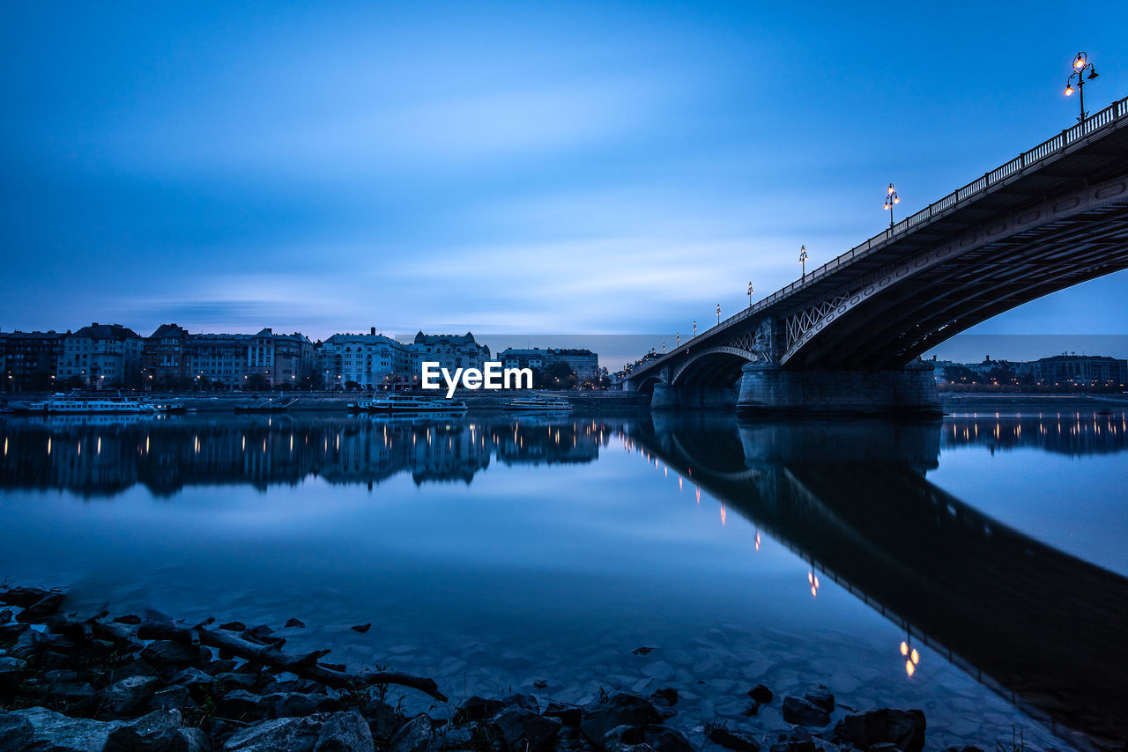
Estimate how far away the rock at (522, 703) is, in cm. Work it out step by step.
Edges: (500, 700), (539, 707)
Real size ≈ 34.2 cm
Size in the image = √((539 - 500)² + (707 - 700)²) = 40 px
Focal length ≈ 600 px
Distance = focal length × real size / size in the image = 600 × 34.2 / 40 = 513.0 cm
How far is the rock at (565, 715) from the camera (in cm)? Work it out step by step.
Edges: (545, 709), (582, 719)
Real size ≈ 32.2 cm
Size in the image = √((582 - 545)² + (719 - 709)²) = 38 px
Distance = focal length × real size / size in the image = 600 × 32.2 / 38 = 508.4 cm
